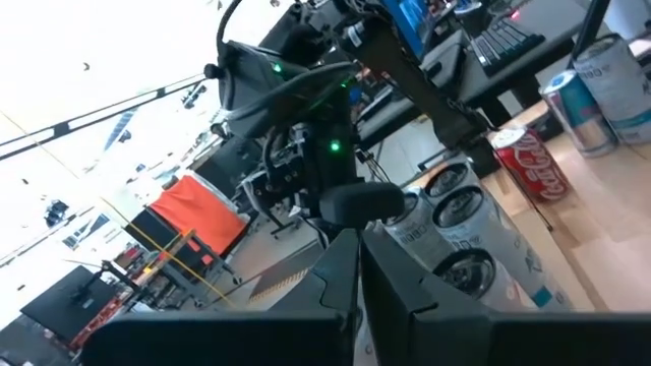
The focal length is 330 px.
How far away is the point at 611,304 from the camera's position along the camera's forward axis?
342 millimetres

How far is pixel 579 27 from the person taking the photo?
2.576 feet

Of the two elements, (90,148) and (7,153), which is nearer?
(7,153)

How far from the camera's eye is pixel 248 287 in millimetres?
3976

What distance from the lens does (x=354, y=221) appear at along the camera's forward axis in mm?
248

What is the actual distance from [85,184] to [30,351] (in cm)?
246.0

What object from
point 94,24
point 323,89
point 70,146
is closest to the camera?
point 323,89

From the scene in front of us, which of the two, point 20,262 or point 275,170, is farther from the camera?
point 20,262

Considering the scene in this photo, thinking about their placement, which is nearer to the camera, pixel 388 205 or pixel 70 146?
pixel 388 205

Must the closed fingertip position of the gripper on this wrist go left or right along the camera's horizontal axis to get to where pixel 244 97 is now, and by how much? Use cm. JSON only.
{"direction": "left", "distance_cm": 7.5}

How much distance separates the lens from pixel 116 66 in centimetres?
338.8

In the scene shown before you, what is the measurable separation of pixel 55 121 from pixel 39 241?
7.183 feet

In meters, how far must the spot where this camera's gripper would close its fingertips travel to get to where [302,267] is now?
3.272

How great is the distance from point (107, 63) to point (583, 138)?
4.036 metres

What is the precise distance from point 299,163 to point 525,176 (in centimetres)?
37.2

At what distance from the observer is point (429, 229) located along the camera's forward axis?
1.145 ft

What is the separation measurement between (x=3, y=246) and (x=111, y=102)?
7.385 feet

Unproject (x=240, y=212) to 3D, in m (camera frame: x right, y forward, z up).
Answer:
(-1.463, 5.496, -0.452)

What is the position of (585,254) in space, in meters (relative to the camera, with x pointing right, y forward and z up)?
(0.319, 0.404, -0.085)

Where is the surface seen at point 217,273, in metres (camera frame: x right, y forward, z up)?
(-1.631, 4.821, -1.293)

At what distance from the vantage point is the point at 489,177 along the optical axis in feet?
2.220

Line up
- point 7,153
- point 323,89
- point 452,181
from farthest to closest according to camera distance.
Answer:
1. point 7,153
2. point 452,181
3. point 323,89

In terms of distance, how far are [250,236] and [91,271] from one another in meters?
2.866

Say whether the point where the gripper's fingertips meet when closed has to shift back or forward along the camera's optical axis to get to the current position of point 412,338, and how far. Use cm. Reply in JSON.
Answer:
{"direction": "back", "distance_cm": 5.1}

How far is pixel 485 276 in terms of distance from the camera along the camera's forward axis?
22.2cm

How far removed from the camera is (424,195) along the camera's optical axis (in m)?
0.379

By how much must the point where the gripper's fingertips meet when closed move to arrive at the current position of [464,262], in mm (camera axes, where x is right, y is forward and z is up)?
(92, 136, -38)
